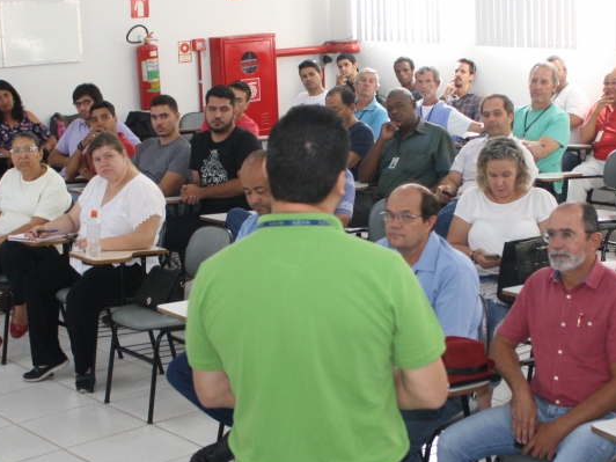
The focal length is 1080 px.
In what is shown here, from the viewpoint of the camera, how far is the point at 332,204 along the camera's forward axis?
2161mm

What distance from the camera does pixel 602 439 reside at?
134 inches

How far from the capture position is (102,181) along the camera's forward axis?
20.0ft

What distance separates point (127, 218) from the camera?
583cm

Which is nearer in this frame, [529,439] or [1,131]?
[529,439]

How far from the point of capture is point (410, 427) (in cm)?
370

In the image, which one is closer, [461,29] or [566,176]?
[566,176]

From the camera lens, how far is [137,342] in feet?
21.7

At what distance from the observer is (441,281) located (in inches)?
155

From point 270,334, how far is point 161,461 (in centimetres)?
295

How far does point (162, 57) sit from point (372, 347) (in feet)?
31.9

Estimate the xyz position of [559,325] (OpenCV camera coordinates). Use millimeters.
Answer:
(850, 320, 3620)

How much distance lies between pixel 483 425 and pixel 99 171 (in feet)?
10.1

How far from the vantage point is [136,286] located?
227 inches

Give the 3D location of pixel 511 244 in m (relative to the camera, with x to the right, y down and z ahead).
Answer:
(0.94, 0.06, 4.96)

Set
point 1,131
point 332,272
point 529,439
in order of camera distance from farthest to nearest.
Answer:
point 1,131, point 529,439, point 332,272

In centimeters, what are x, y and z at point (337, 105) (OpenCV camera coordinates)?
(23, -95, 819)

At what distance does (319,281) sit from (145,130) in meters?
8.64

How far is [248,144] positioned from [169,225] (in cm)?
73

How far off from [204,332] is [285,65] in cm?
1061

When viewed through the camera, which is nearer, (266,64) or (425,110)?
(425,110)

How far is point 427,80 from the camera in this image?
399 inches

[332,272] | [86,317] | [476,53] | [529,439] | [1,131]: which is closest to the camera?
[332,272]
